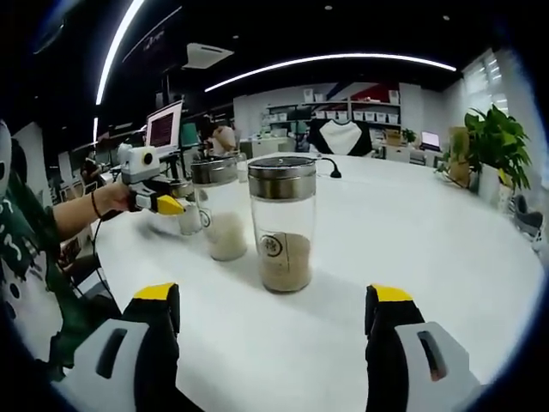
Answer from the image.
1. The taller jar at 282,223 is how far from the camera?
The taller jar at 282,223 sits about 0.131m away.
2. What's the camera's distance to the spot at 322,287?
Approximately 0.164m.
3. is the spot at 218,153 further away than 3.3m from cam
nope
4. Find the depth of the spot at 326,250.
0.222m.
5. checking depth order, the spot at 222,304 or the spot at 359,178 nearer the camera?
It's the spot at 222,304.
